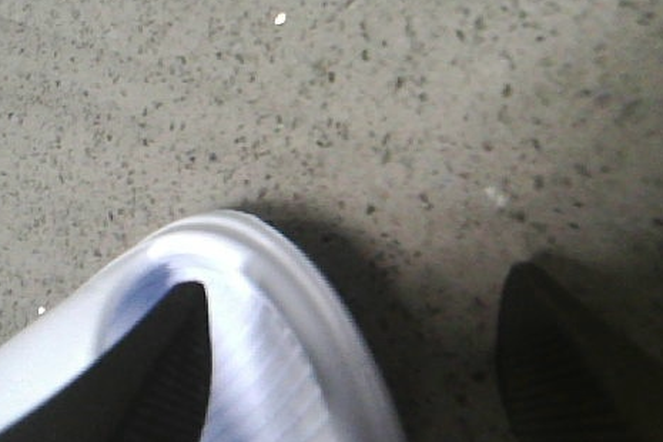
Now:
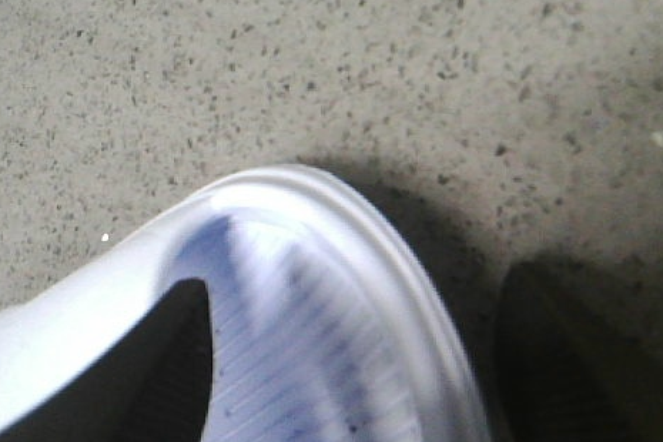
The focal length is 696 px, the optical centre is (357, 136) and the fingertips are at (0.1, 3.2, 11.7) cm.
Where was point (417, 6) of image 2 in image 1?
[297, 81]
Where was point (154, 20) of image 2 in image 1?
[76, 101]
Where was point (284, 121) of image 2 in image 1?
[192, 191]
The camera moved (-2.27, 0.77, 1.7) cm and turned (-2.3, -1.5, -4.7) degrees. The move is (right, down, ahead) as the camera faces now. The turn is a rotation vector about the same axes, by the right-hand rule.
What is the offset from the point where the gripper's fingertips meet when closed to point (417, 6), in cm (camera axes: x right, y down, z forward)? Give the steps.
Same point in image 1: (297, 81)
Lens distortion: small
With the camera's turn undone = (297, 81) rotated by (2.3, 1.5, 4.7) degrees = (321, 49)
Shift in x = 321 - 417 = -96 px
Pixels from centre = 321 - 357 = -36 px
Depth = (focal length × move right - pixels from centre × move ahead) / shift = (696 × (-2.27) - (-36) × 1.7) / (-96) = (-1579.92 - (-61.2)) / (-96) = -1518.72 / (-96) = 15.8 cm
Right of the camera = (x - centre x) × depth / focal length = (417 - 357) × 15.8 / 696 = 1.4 cm
Down from the camera = (y - centre y) × depth / focal length = (6 - 136) × 15.8 / 696 = -3.0 cm
Offset = (right, down, depth) - fingertips = (1.4, -3.0, 15.8) - (0.1, 3.2, 11.7) = (1.3, -6.2, 4.1) cm
Is that point where the fingertips would close? no
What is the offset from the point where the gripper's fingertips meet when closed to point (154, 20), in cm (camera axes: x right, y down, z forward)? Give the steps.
Same point in image 1: (76, 101)
Lens distortion: small
With the camera's turn undone = (76, 101) rotated by (2.3, 1.5, 4.7) degrees = (101, 51)
Shift in x = 101 - 154 = -53 px
Pixels from centre = 101 - 357 = -256 px
Depth = (focal length × move right - pixels from centre × move ahead) / shift = (696 × (-2.27) - (-256) × 1.7) / (-53) = (-1579.92 - (-435.2)) / (-53) = -1144.72 / (-53) = 21.6 cm
Right of the camera = (x - centre x) × depth / focal length = (154 - 357) × 21.6 / 696 = -6.3 cm
Down from the camera = (y - centre y) × depth / focal length = (20 - 136) × 21.6 / 696 = -3.6 cm
Offset = (right, down, depth) - fingertips = (-6.3, -3.6, 21.6) - (0.1, 3.2, 11.7) = (-6.4, -6.8, 9.9) cm
Is that point where the fingertips would close? no
